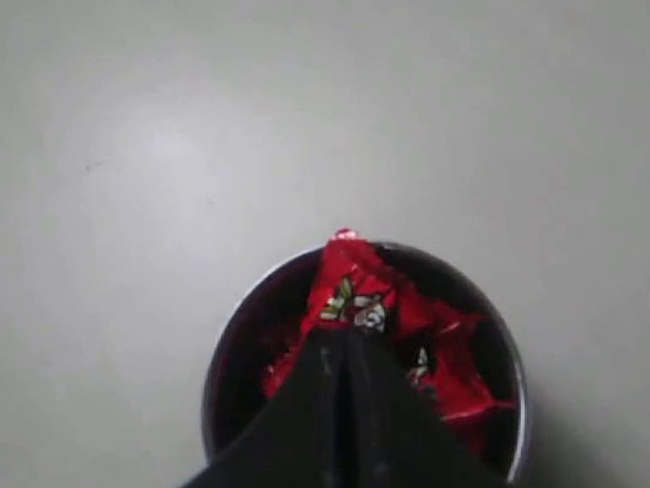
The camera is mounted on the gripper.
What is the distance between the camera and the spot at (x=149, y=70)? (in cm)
Estimated at 26.5 centimetres.
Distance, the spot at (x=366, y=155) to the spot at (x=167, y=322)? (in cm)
I get 9.4 centimetres.
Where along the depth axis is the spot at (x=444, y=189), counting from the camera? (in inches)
Estimated at 8.5 inches.
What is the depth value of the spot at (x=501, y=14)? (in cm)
Its depth is about 23.8 centimetres.
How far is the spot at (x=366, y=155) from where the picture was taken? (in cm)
Looks like 22.7 centimetres.
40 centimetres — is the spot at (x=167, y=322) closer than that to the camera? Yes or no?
yes
